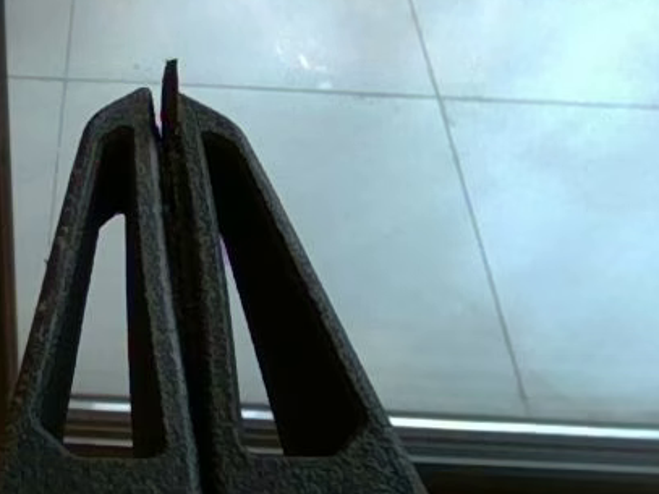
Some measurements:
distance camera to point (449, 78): 97 centimeters
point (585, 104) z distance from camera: 99 centimeters
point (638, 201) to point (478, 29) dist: 25 centimeters
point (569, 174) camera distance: 104 centimeters
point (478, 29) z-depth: 94 centimeters
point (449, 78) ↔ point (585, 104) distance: 12 centimeters
